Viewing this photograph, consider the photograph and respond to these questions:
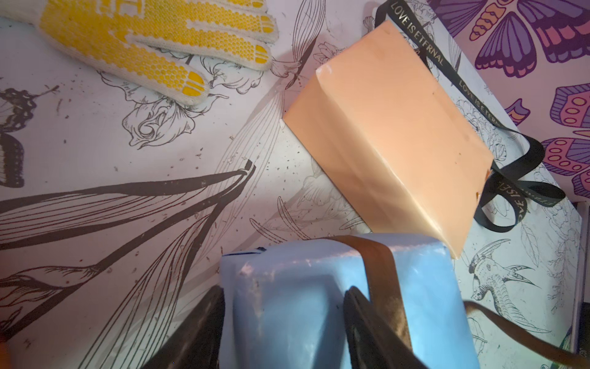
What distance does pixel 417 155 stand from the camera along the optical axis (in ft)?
0.53

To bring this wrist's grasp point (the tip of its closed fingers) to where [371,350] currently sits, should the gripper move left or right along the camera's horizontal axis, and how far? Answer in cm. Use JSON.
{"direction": "right", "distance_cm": 3.1}

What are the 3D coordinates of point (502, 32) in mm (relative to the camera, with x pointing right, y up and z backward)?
(388, 247, -368)

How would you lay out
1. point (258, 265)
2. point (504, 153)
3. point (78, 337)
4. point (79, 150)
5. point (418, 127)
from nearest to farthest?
point (258, 265) < point (78, 337) < point (79, 150) < point (418, 127) < point (504, 153)

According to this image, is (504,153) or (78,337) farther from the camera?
(504,153)

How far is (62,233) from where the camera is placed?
124 mm

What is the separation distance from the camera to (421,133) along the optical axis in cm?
17.2

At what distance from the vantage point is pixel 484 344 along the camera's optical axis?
0.734ft

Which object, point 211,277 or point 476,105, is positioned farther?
point 476,105

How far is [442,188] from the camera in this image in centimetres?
16.4

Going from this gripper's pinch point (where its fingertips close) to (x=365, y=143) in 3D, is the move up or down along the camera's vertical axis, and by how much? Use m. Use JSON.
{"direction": "up", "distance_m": 0.076}

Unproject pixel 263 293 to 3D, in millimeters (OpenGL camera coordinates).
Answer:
(-8, -42, -83)

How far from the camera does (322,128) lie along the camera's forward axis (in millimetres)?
169

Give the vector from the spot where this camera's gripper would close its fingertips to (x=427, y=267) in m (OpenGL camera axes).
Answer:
(0.081, 0.005, -0.023)

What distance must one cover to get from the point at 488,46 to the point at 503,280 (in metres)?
0.39

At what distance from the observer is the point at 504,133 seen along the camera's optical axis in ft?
1.18

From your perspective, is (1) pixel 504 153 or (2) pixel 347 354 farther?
(1) pixel 504 153

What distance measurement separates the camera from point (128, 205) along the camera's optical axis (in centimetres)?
14.0

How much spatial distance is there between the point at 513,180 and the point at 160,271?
1.589ft

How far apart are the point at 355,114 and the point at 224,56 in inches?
5.02

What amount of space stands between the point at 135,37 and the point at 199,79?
0.05 m

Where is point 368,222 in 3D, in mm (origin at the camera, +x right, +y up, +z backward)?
(81, -37, -200)

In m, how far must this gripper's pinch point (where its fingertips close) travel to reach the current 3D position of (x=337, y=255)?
0.03

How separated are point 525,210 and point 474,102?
183 mm

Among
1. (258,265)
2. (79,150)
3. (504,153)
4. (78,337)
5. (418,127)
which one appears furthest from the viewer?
(504,153)

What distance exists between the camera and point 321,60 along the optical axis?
242mm
